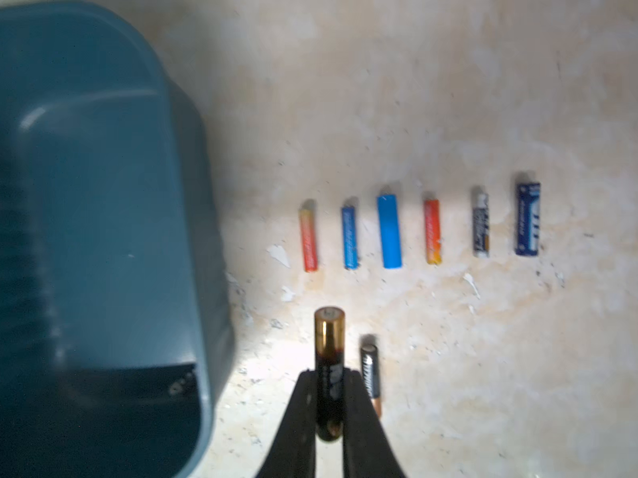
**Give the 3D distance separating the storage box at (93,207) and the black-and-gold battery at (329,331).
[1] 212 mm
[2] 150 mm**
[1] 212 mm

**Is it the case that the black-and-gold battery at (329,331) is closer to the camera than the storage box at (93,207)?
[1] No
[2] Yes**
[2] Yes

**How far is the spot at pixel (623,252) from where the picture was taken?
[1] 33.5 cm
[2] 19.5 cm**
[2] 19.5 cm

